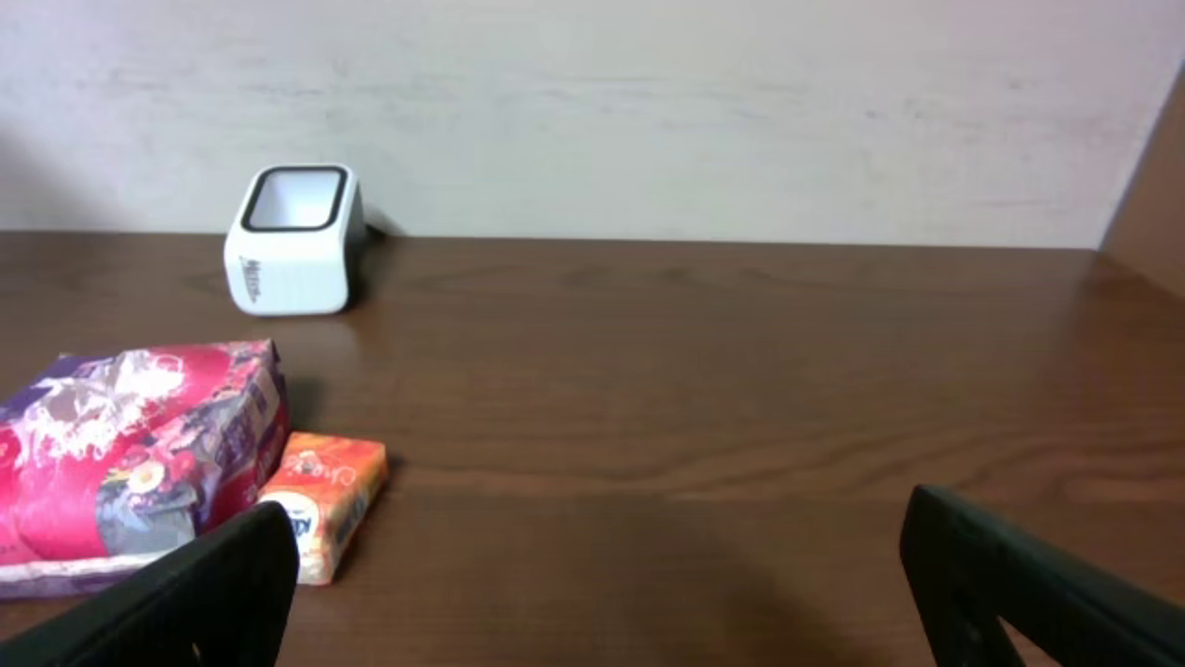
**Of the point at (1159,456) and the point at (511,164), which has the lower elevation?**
The point at (1159,456)

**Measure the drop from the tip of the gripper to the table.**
0.157 m

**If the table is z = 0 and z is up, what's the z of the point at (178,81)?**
0.144 m

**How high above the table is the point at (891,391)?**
0.000 m

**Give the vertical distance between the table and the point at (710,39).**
0.183 m

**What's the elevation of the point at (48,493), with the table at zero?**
0.052 m

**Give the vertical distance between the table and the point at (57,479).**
0.055 m

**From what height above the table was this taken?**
0.237 m

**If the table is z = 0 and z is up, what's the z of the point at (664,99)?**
0.134 m

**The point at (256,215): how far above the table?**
0.068 m

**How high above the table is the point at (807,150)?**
0.091 m

